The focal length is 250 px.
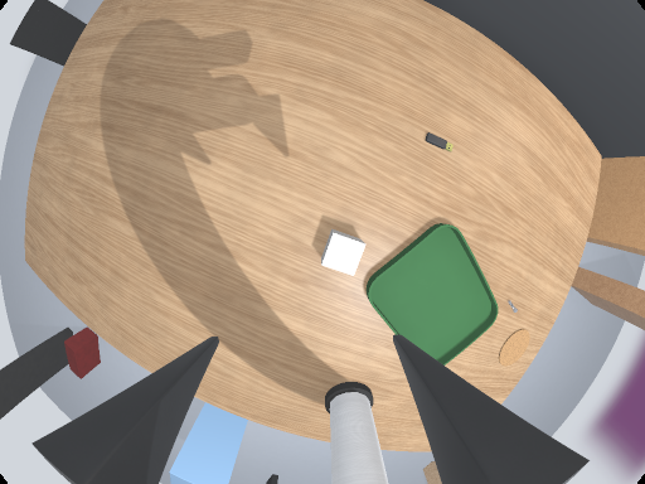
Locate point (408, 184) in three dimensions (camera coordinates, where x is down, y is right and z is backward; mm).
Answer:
(-83, 125, -337)

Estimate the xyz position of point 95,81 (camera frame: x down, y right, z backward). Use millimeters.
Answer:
(-352, -498, -290)

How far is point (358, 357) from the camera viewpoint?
383mm

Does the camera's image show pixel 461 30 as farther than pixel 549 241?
No

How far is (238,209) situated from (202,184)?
0.237ft

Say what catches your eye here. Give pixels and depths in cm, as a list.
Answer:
- coaster (514,347): 38.6 cm
- USB stick (439,141): 31.8 cm
- block (343,252): 30.8 cm
- tray (435,294): 36.2 cm

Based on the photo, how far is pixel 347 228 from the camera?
1.140 feet

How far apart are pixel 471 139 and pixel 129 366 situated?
8.040 ft

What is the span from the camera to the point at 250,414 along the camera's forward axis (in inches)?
16.06

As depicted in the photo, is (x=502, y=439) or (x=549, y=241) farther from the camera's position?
(x=549, y=241)

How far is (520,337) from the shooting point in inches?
15.05

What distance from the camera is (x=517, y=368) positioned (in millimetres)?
403

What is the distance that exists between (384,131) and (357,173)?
0.08 meters

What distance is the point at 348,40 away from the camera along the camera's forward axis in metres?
0.30

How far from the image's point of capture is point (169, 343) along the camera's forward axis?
0.38 m

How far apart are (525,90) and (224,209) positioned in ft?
1.98

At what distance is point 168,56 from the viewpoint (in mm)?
293
